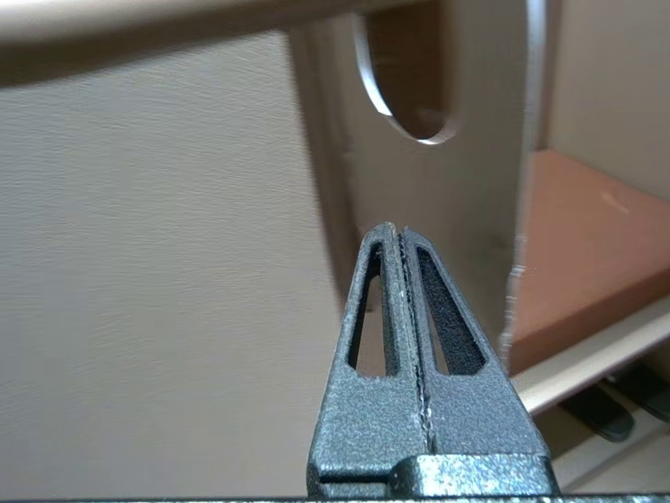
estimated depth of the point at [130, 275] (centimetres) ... 18.7
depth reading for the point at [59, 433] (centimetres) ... 20.8
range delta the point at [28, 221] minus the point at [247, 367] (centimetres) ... -7.5
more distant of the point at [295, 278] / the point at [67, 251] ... point at [295, 278]
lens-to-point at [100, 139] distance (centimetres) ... 15.9
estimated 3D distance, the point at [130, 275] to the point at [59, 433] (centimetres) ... 8.6
